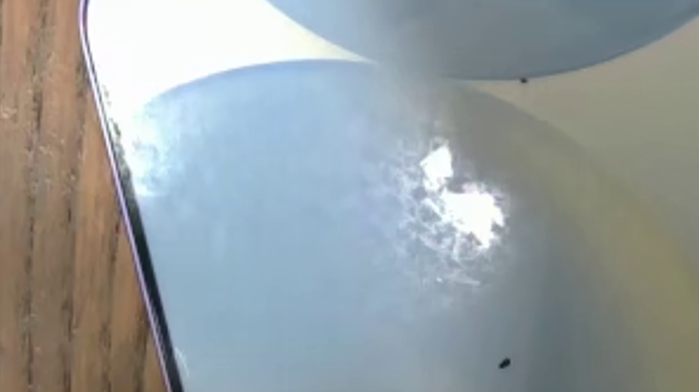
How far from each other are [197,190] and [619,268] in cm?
5.1

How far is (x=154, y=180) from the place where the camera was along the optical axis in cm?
9.9

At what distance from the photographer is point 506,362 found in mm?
87

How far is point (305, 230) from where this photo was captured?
0.307 feet

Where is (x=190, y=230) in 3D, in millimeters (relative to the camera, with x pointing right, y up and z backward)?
(-19, -4, -98)

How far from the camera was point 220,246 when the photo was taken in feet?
0.317

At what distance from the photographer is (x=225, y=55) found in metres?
0.096

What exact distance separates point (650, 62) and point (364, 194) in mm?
36

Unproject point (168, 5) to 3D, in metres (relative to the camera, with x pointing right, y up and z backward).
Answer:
(-0.020, 0.022, -0.098)

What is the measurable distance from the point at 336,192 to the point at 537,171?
0.077 ft

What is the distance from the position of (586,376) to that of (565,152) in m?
0.026

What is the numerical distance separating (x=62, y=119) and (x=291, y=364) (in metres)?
0.046

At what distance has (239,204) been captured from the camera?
9.6 centimetres

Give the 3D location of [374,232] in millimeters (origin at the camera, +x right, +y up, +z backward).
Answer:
(3, -4, -91)

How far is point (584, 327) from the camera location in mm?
84

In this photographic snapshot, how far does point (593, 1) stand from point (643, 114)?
0.044ft

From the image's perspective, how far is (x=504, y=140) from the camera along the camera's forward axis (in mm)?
86

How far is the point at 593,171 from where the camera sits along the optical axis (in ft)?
0.274
